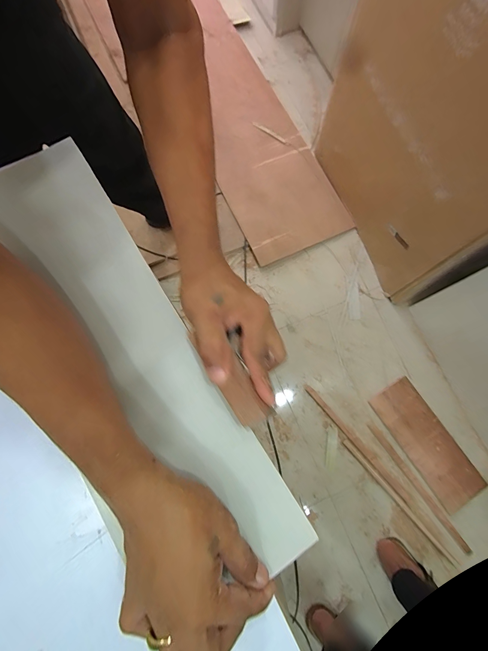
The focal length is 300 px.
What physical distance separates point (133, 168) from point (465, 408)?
129.2 centimetres

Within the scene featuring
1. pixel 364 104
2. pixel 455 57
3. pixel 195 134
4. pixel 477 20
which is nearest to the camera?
pixel 195 134

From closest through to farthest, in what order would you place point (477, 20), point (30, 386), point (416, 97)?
point (30, 386)
point (477, 20)
point (416, 97)

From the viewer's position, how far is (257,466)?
0.886 ft

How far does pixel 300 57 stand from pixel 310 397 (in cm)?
169.3

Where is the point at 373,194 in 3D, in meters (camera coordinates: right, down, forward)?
(0.460, -0.466, 1.059)

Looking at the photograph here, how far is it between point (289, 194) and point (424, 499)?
1.256 meters

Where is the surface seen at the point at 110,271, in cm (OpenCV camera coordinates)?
(-14.2, -5.7, 31.6)

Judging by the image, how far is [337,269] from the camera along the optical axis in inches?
48.33

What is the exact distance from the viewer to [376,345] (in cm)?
115.2

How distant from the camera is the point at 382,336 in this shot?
116.2cm

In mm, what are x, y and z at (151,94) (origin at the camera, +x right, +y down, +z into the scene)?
(-91, -229, 297)

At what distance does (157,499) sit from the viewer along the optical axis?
0.209m

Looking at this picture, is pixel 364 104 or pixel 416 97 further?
pixel 364 104

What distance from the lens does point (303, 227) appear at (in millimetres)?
1262

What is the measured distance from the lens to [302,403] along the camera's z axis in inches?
42.93

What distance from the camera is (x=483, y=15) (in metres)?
0.569

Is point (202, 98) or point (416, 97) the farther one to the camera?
point (416, 97)

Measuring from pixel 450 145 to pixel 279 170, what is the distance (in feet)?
2.386

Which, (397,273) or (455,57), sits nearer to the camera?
(455,57)

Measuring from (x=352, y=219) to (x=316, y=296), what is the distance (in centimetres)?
36.8

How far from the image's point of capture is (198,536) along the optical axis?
208 mm

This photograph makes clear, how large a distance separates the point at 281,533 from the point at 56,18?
0.813m
